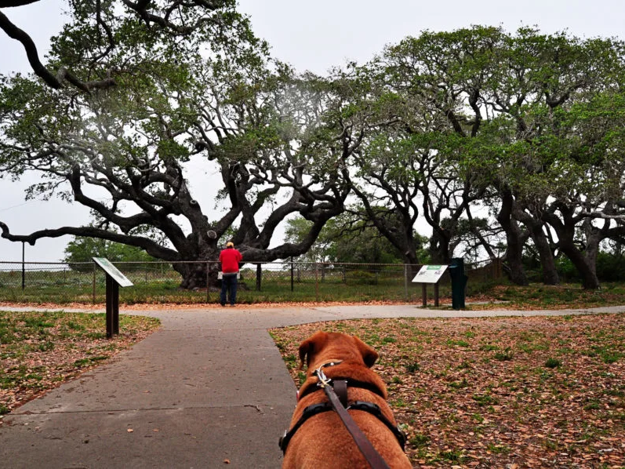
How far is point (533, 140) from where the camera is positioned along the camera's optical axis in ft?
59.7

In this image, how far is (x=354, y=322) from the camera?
36.7ft

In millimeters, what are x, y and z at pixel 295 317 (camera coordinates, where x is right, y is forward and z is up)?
(-396, 11948, -1891)

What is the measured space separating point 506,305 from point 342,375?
15706mm

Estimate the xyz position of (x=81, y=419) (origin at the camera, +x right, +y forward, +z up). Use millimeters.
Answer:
(-1833, 4128, -1468)

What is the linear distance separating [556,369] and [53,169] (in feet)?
77.6

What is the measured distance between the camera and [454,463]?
347 cm

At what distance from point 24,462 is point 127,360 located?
342cm

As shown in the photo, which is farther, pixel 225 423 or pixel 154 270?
pixel 154 270

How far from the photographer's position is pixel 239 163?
22.2m

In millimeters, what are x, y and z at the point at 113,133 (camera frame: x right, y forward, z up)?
(-8214, 21435, 4154)

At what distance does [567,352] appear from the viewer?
709 centimetres

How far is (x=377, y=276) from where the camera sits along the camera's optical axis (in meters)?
24.0

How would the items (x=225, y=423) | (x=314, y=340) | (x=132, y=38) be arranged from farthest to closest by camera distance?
(x=132, y=38)
(x=225, y=423)
(x=314, y=340)

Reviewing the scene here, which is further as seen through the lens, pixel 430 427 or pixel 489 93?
pixel 489 93

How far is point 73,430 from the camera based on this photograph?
3.85 metres

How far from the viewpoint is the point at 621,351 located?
7.02 metres

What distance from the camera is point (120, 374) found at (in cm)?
577

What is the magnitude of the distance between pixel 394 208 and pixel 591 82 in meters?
12.4

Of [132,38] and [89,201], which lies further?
[89,201]

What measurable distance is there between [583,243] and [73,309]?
31.2 metres

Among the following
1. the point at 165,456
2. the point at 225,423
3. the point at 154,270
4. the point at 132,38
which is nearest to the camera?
the point at 165,456

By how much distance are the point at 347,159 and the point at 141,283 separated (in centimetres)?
1103
